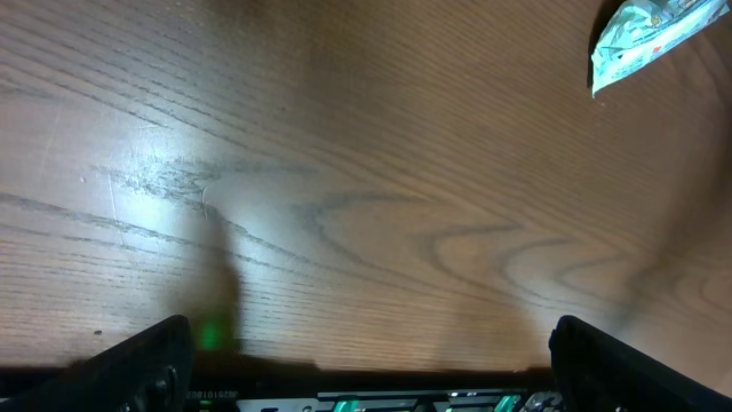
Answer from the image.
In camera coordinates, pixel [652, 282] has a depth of 50.6 cm.
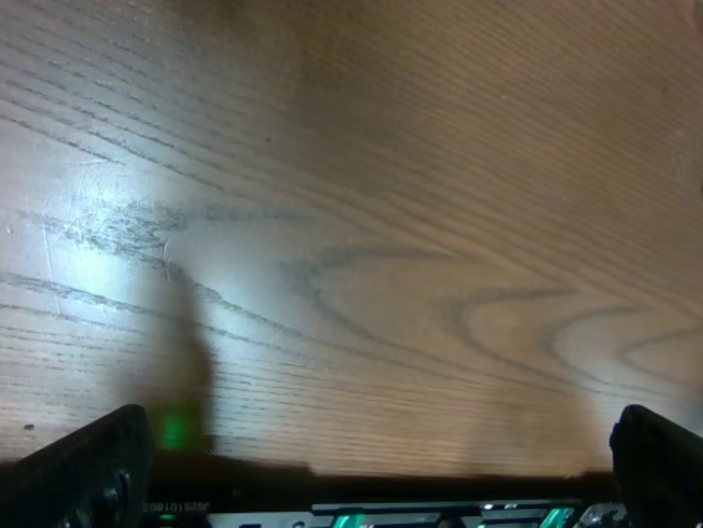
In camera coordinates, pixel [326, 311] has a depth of 29.6 cm.
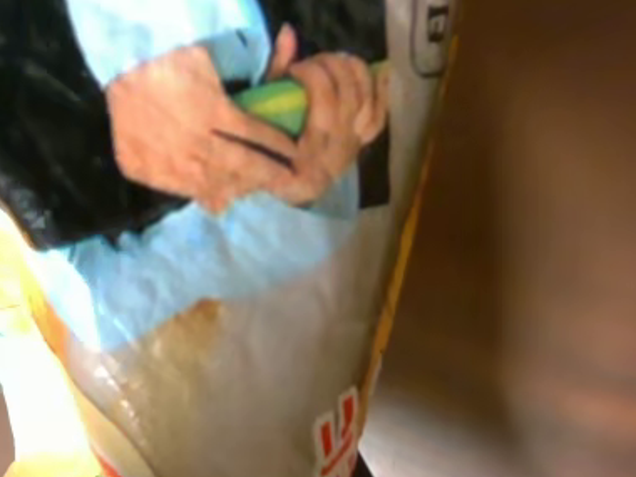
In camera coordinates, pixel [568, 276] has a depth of 17.2 cm.
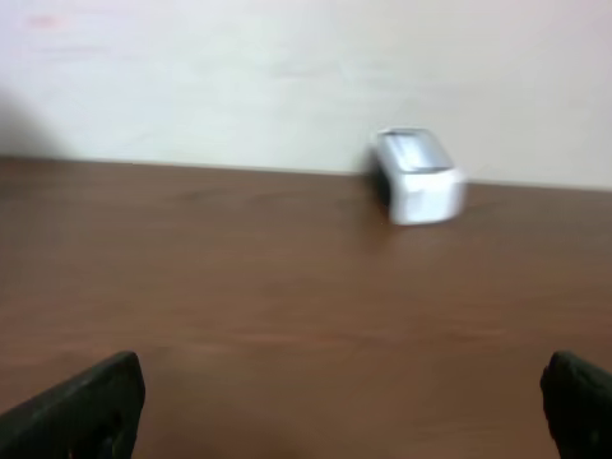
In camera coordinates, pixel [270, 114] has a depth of 56.8 cm.
